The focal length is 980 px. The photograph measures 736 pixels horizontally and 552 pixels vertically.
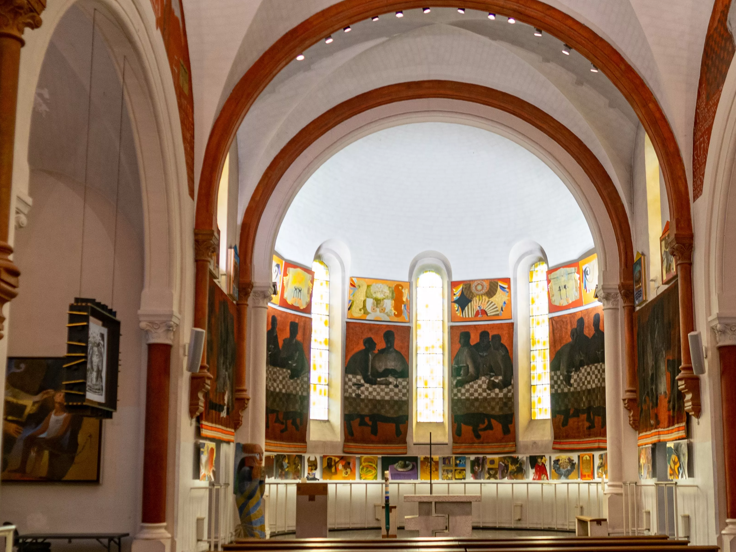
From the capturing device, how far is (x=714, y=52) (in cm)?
1313

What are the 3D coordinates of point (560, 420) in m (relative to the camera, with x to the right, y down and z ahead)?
(4.69, 3.52, 23.65)

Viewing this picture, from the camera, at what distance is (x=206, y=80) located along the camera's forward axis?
14186 millimetres

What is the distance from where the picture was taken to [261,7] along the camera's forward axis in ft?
47.0

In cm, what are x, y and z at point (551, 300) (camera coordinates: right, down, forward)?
(472, 64, 2504)

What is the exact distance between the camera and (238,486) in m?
17.4

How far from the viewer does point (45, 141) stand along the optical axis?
13.3 meters

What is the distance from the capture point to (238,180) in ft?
62.0

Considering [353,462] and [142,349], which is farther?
[353,462]

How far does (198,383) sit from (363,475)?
11923 mm

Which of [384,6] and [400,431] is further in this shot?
[400,431]

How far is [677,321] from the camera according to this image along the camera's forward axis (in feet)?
48.2

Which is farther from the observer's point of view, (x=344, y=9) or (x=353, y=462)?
(x=353, y=462)

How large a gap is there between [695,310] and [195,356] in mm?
7027

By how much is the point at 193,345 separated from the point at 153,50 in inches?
159

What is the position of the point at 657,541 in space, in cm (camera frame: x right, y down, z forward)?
(317, 291, 1054)

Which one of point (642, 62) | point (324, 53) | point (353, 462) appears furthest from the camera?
point (353, 462)

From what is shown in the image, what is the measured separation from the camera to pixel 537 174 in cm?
2465

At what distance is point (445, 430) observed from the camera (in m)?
25.6

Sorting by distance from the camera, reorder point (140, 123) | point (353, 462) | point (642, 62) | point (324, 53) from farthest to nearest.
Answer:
point (353, 462) → point (324, 53) → point (642, 62) → point (140, 123)

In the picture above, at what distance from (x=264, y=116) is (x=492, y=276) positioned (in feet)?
32.5

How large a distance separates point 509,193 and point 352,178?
412cm

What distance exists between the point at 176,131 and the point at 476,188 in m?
14.0
